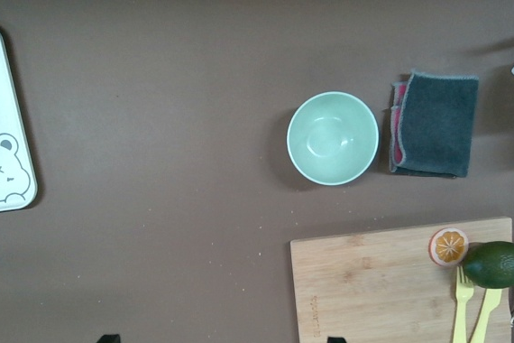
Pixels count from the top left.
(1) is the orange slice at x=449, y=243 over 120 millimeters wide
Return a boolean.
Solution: False
